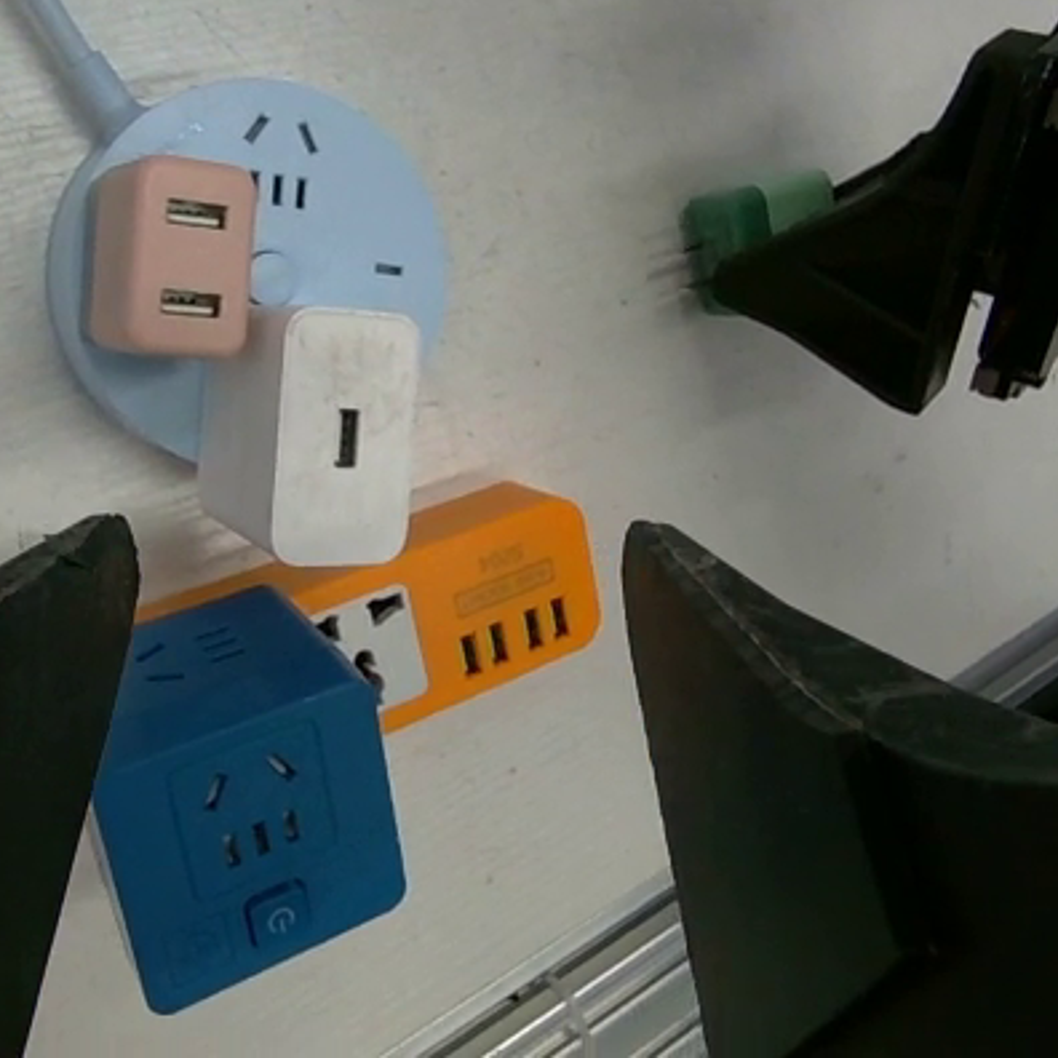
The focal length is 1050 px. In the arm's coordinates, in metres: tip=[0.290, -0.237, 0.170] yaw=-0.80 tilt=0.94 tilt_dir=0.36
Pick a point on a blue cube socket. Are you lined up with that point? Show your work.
Blue cube socket: at (247, 818)
Spot straight below the gripper: (129, 461)
Gap right in the image ≈ 0.002 m
Gap up in the image ≈ -0.066 m
Image right, in the arm's axes = (cos(yaw), sin(yaw)) = (cos(-0.80), sin(-0.80)) = (0.697, -0.717)
Image up, in the arm's axes = (-sin(yaw), cos(yaw)) = (0.717, 0.697)
Move = gap right × image right + gap up × image up = 0.002 × (0.697, -0.717) + (-0.066) × (0.717, 0.697) = (-0.046, -0.047) m
Goal = tip + move = (0.290, -0.237) + (-0.046, -0.047) = (0.244, -0.284) m
Distance to move = √((-0.046)² + (-0.047)²) = 0.066 m
Lined up (within 0.02 m)? 0.066 ≥ 0.02, so no
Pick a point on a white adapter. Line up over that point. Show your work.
White adapter: at (311, 410)
Spot straight below the gripper: (129, 461)
Gap right in the image ≈ 0.017 m
Gap up in the image ≈ 0.017 m
Image right, in the arm's axes = (cos(yaw), sin(yaw)) = (cos(-0.80), sin(-0.80)) = (0.697, -0.717)
Image up, in the arm's axes = (-sin(yaw), cos(yaw)) = (0.717, 0.697)
Move = gap right × image right + gap up × image up = 0.017 × (0.697, -0.717) + 0.017 × (0.717, 0.697) = (0.024, 0.000) m
Goal = tip + move = (0.290, -0.237) + (0.024, 0.000) = (0.314, -0.237) m
Distance to move = √(0.024² + 0.000²) = 0.024 m
Already lined up (within 0.02 m)? 0.024 ≥ 0.02, so no
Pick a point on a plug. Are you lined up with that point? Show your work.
Plug: at (174, 217)
Spot straight below the gripper: (129, 461)
Gap right in the image ≈ -0.008 m, after correcting for the viewing angle (in raw pixels, the point is right of the landing spot)
Gap up in the image ≈ 0.055 m
Image right, in the arm's axes = (cos(yaw), sin(yaw)) = (cos(-0.80), sin(-0.80)) = (0.697, -0.717)
Image up, in the arm's axes = (-sin(yaw), cos(yaw)) = (0.717, 0.697)
Move = gap right × image right + gap up × image up = -0.008 × (0.697, -0.717) + 0.055 × (0.717, 0.697) = (0.034, 0.044) m
Goal = tip + move = (0.290, -0.237) + (0.034, 0.044) = (0.324, -0.193) m
Distance to move = √(0.034² + 0.044²) = 0.056 m
Lined up (within 0.02 m)? 0.056 ≥ 0.02, so no
